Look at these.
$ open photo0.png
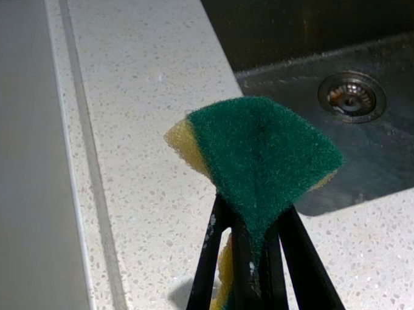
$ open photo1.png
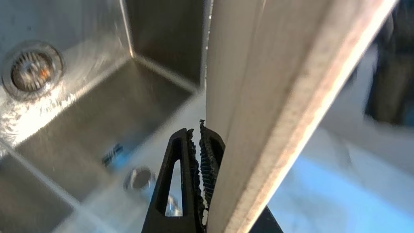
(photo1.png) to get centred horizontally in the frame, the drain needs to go right.
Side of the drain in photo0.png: right.
